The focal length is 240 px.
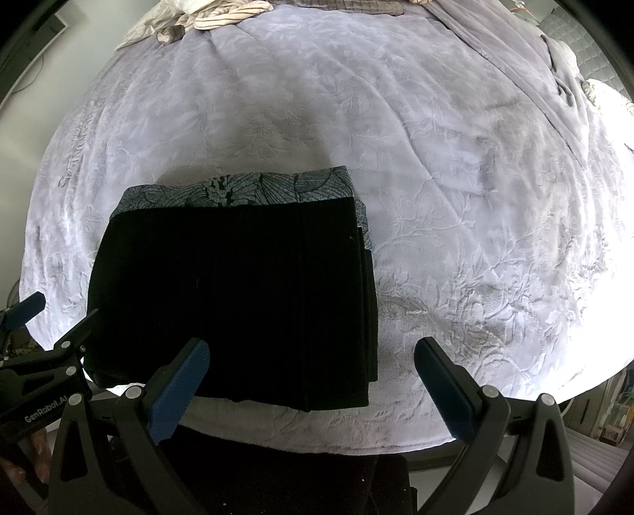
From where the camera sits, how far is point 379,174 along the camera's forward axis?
249 millimetres

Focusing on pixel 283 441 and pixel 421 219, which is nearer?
pixel 283 441

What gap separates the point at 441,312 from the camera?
22.1 cm

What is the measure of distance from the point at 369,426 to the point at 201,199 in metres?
0.263

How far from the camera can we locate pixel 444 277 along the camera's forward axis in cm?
22.8

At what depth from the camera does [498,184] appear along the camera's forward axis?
0.241 m

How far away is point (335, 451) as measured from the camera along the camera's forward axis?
19.6 cm

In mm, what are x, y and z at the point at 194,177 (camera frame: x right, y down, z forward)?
(-141, -112, 258)

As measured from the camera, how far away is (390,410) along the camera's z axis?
19.6 centimetres

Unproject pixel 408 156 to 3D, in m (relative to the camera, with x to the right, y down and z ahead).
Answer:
(0.115, -0.133, 0.251)

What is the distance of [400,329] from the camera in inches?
8.54

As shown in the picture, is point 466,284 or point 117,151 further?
point 117,151

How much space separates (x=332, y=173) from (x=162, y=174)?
228 mm

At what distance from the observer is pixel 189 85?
27.9 centimetres

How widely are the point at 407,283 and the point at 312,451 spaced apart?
0.198m

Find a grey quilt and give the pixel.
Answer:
(534,59)
